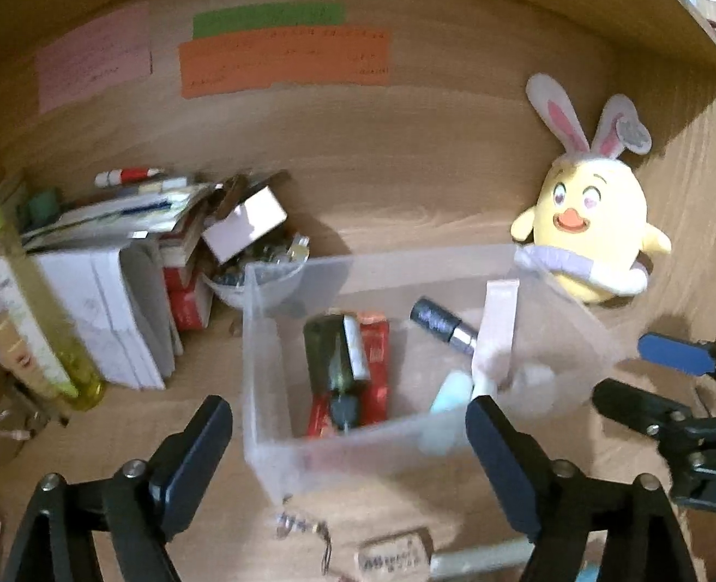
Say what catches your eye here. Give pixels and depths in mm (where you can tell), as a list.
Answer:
- plush chick [590,231]: 292 mm
- clear bin [274,449]
- wall notes [284,61]: 264 mm

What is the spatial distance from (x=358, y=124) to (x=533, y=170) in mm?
242

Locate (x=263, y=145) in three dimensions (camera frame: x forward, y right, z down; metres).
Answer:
(0.309, -0.095, -0.148)

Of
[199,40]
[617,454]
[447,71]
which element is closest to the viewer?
[617,454]

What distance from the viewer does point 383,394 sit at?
238 millimetres

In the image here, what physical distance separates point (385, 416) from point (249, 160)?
0.274 meters

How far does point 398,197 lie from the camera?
14.74 inches

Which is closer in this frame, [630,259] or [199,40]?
[199,40]

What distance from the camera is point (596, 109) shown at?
0.335 meters

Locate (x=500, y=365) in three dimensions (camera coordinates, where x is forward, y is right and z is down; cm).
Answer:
(24.7, 11.4, 5.8)

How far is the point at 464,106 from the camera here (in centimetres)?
32.4

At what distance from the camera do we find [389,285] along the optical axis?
0.979ft

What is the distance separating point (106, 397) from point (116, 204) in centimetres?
17.0

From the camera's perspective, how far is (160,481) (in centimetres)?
6.0

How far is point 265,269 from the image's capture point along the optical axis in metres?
0.259

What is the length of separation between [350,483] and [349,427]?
0.038 meters

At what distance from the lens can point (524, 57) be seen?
0.291 m

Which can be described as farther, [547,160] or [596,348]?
[547,160]
